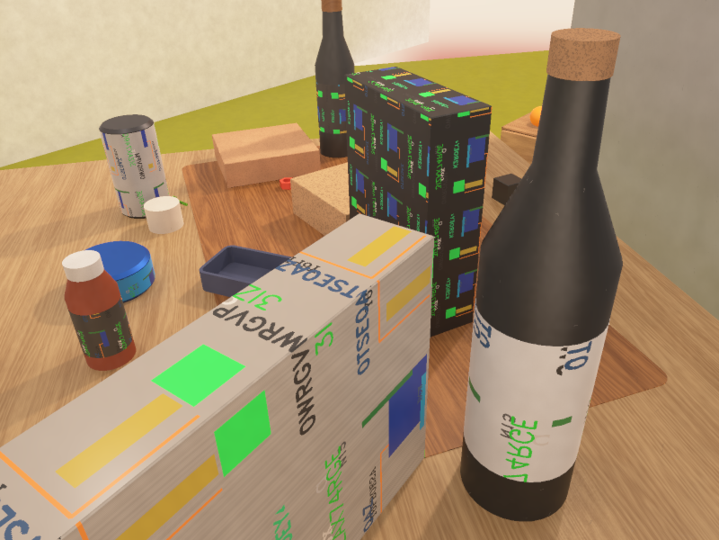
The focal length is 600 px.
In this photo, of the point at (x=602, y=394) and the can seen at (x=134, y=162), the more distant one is the can seen at (x=134, y=162).
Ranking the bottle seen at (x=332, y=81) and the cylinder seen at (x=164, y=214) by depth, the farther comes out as the bottle.
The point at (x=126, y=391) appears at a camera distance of 0.25 m.
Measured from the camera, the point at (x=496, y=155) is 0.96 m away.
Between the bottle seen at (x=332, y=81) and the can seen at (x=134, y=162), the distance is 0.32 m.
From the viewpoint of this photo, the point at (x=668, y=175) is 0.86 m away.
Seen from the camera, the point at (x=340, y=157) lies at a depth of 0.96 m.
